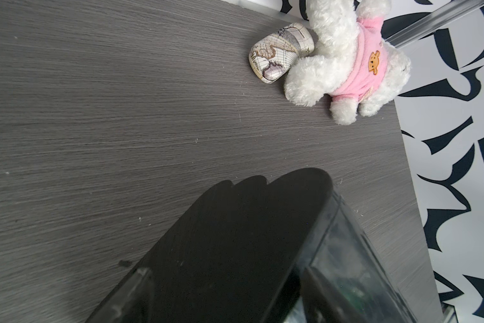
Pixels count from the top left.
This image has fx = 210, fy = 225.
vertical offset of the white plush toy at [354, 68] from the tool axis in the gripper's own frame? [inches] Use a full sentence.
The TCP, moving up or down in the gripper's own frame to center on the white plush toy at [354, 68], needs to go 2.1 in up.

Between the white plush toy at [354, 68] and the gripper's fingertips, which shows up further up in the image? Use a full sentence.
In the image, the white plush toy at [354, 68] appears further up.

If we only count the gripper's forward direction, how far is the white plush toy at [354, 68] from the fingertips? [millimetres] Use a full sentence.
Depth-wise, along the approach, the white plush toy at [354, 68] lies in front of the fingers by 347 mm.

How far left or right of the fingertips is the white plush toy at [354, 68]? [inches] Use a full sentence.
With respect to the gripper tips, the lateral displacement of the white plush toy at [354, 68] is 9.2 in right.

